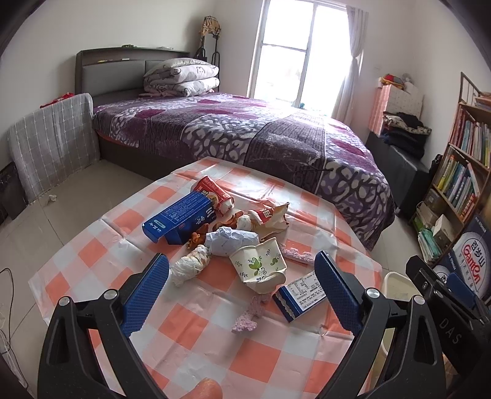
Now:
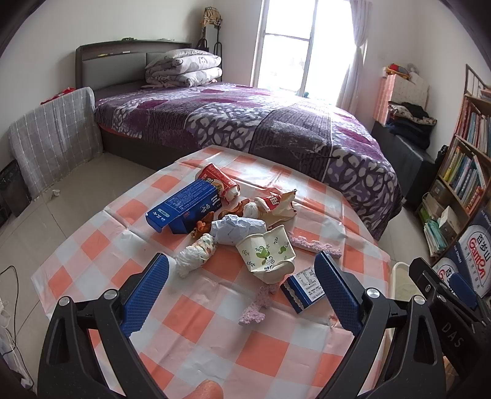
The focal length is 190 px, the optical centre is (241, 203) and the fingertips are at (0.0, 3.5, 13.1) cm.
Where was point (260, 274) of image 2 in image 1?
[253, 285]
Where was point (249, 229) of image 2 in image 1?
[242, 241]
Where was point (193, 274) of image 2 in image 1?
[188, 283]
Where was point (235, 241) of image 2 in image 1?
[229, 252]
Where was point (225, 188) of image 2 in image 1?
[219, 201]
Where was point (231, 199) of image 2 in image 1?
[225, 212]
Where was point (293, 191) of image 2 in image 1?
[285, 204]
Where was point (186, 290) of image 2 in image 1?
[180, 299]
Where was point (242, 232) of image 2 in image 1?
[235, 244]
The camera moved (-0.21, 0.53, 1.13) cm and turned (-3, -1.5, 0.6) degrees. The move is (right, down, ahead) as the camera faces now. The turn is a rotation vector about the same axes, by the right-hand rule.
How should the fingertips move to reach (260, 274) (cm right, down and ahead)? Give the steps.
Match in image 1: (253, 285)
Lens distortion: small
Without the rotation = (253, 285) rotated by (3, 1.5, -0.6) degrees = (258, 273)
Parallax in x = 258 - 260 = -2 px, too small to triangulate
Estimated depth ≈ 25.4 cm
Right of the camera ≈ 2.7 cm
Down from the camera ≈ 10.1 cm
Offset = (right, down, depth) - fingertips = (2.7, 10.1, 25.4) - (0.0, 3.5, 13.1) = (2.7, 6.6, 12.3) cm
Between the fingers? no
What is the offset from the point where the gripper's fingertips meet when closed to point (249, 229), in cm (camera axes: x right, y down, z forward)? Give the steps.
Match in image 1: (242, 241)
Lens distortion: small
Without the rotation = (242, 241) rotated by (3, 1.5, -0.6) degrees = (247, 231)
Parallax in x = 247 - 249 = -2 px, too small to triangulate
Estimated depth ≈ 30.9 cm
Right of the camera = (x - centre x) × depth / focal length = (249 - 241) × 30.9 / 190 = 1.3 cm
Down from the camera = (y - centre y) × depth / focal length = (229 - 203) × 30.9 / 190 = 4.2 cm
Offset = (right, down, depth) - fingertips = (1.3, 4.2, 30.9) - (0.0, 3.5, 13.1) = (1.3, 0.7, 17.8) cm
Between the fingers? no
